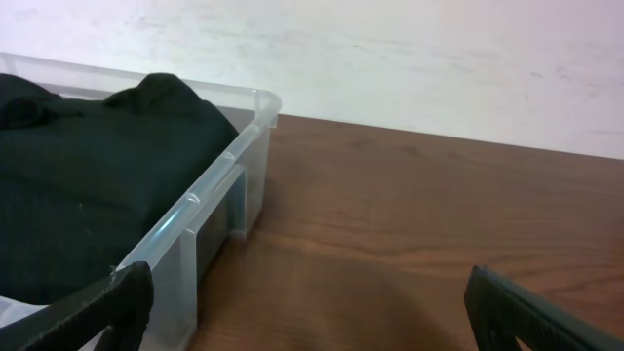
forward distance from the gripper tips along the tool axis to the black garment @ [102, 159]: 13 cm
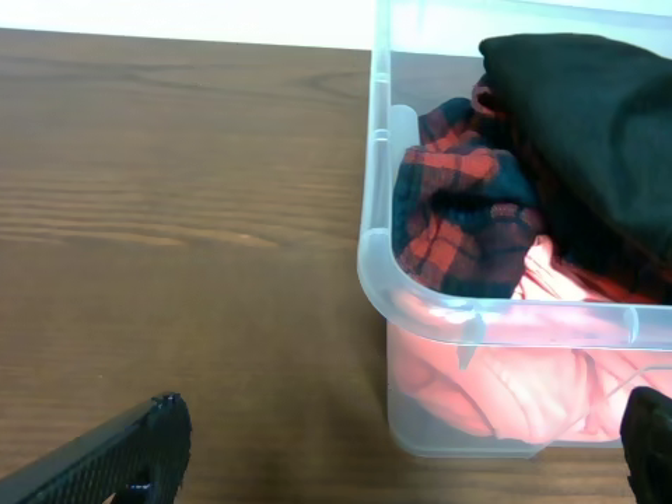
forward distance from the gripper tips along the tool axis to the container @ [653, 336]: 3 cm
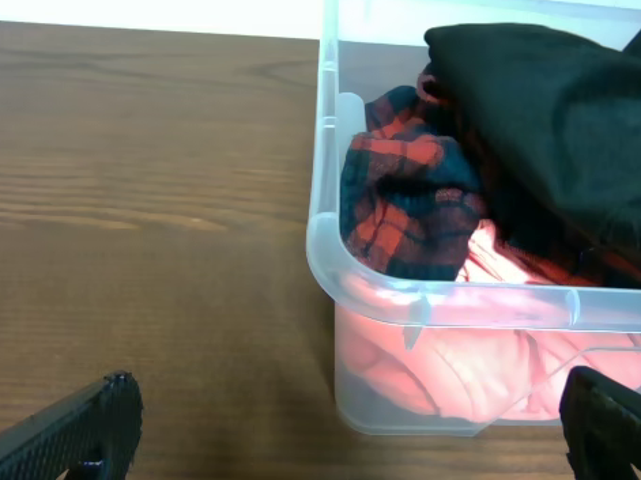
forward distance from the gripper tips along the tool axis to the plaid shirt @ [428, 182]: 12 cm
